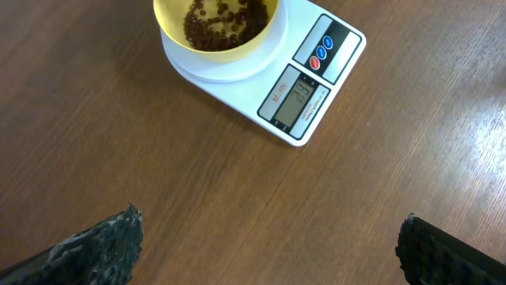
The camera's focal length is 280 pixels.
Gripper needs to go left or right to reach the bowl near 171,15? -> left
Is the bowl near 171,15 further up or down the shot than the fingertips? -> up
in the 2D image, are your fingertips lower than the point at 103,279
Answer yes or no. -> no
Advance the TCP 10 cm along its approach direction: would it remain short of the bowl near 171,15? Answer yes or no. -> yes
